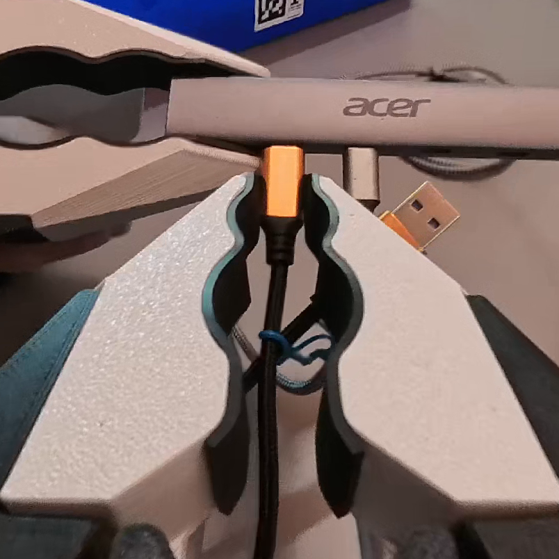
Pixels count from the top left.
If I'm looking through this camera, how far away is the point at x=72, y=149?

14.4 centimeters.

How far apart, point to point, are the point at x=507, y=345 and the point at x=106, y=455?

5.8 centimeters.

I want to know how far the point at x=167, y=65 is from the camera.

15.4 centimeters.

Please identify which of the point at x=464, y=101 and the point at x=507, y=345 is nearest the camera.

The point at x=507, y=345.

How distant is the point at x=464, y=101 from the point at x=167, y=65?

8.3 centimeters.

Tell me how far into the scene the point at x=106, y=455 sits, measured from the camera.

7.0 centimeters.

